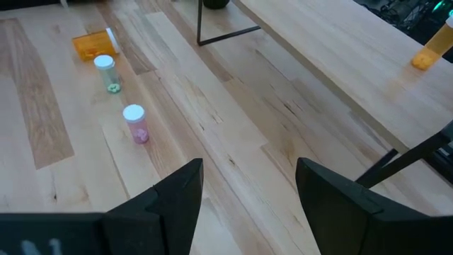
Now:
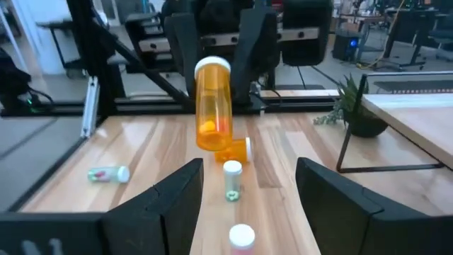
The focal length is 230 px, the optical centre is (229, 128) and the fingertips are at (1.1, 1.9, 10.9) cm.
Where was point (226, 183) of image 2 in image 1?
[104, 79]
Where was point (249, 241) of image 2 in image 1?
[140, 114]
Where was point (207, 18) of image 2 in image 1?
out of view
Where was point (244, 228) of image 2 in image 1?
[133, 107]
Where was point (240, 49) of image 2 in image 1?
out of view
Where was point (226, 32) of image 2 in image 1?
out of view
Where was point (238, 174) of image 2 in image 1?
[112, 67]
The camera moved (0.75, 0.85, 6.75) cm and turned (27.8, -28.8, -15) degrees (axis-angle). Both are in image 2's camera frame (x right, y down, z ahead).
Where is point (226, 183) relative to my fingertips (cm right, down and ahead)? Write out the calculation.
Same point in image 1: (104, 79)
Lens distortion: small
Corrected for the turn = (104, 79) rotated by (-27.8, 28.8, 15) degrees = (231, 180)
Parallax in x = 231 - 226 = 5 px, too small to triangulate
Estimated depth ≈ 34.9 cm
Right of the camera = (x - centre x) * depth / focal length = (226 - 229) * 34.9 / 230 = -0.5 cm
Down from the camera = (y - centre y) * depth / focal length = (183 - 128) * 34.9 / 230 = 8.3 cm
Offset = (right, down, depth) - fingertips = (-0.5, 8.3, 34.9) - (1.1, 1.9, 10.9) = (-1.6, 6.4, 24.0) cm
Is that point where the fingertips would close? no
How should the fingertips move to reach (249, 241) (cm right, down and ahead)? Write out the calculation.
Same point in image 1: (140, 114)
Lens distortion: small
Corrected for the turn = (140, 114) rotated by (-27.8, 28.8, 15) degrees = (250, 222)
Parallax in y = 222 - 241 = -19 px
Pixels from centre = 222 - 128 = 94 px
Depth = (focal length * move down - pixels from centre * move ahead) / parallax = (230 * 0.85 - 94 * 6.75) / (-19) = (195.5 - 634.5) / (-19) = -439 / (-19) = 23.1 cm
Right of the camera ≈ 2.0 cm
Down from the camera ≈ 11.5 cm
Offset = (right, down, depth) - fingertips = (2.0, 11.5, 23.1) - (1.1, 1.9, 10.9) = (0.9, 9.6, 12.2) cm
Is that point where the fingertips would close? no
